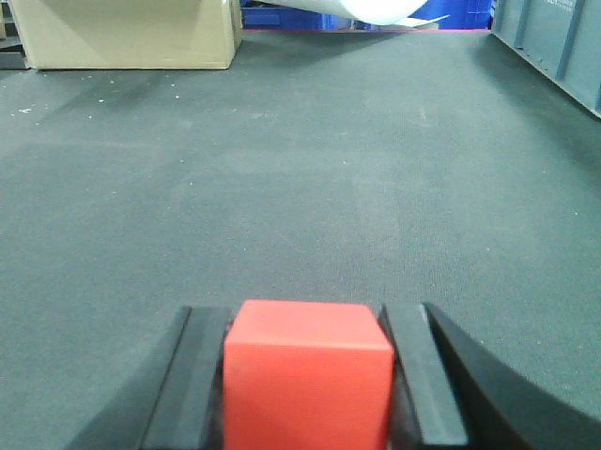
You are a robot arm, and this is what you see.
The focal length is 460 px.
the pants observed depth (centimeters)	Not in this picture
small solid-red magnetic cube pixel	(x=308, y=375)
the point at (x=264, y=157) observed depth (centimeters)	68.7
